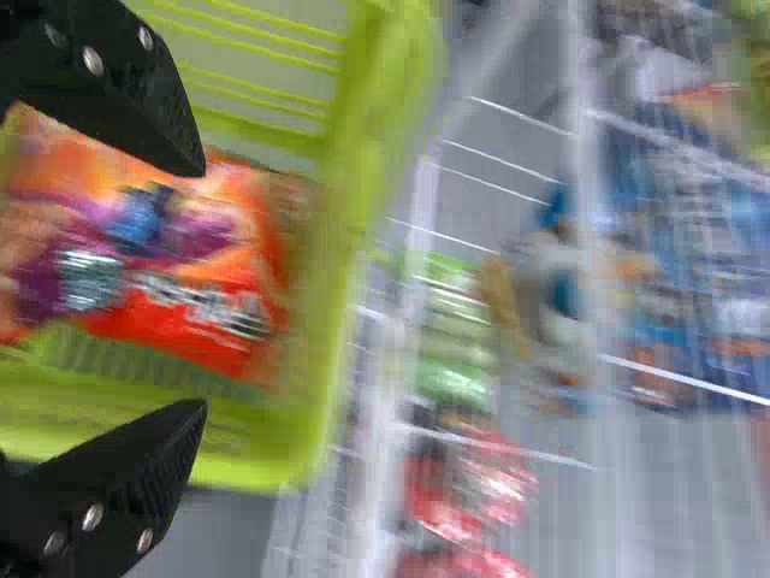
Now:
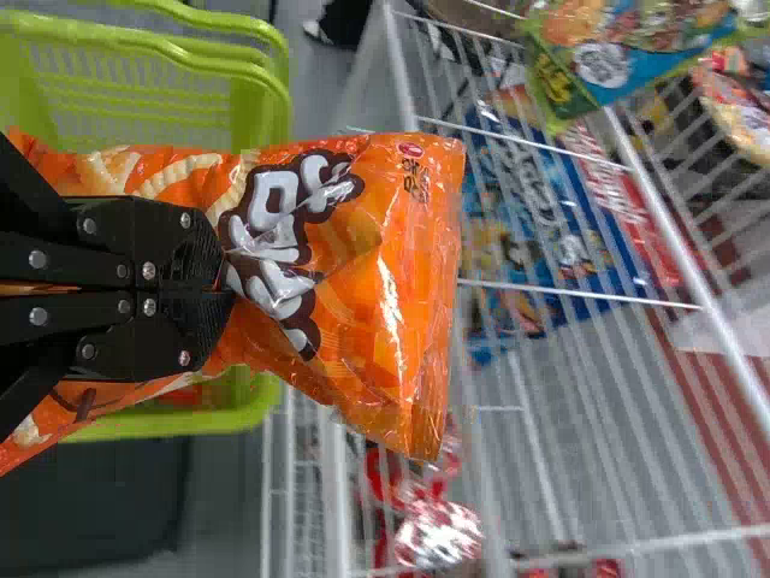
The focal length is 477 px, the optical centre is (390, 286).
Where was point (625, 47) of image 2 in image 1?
out of view
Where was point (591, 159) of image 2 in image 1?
out of view
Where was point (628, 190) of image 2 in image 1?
out of view
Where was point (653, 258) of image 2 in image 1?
out of view
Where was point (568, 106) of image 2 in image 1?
out of view
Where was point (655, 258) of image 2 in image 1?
out of view
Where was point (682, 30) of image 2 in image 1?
out of view
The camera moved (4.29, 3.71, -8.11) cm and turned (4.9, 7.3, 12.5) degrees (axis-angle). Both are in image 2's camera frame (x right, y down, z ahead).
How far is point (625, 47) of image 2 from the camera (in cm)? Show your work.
Same point in image 1: out of view, so can't triangulate
Estimated depth ≈ 41.0 cm
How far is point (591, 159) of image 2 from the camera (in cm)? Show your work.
Same point in image 1: out of view, so can't triangulate
Estimated depth ≈ 46.7 cm
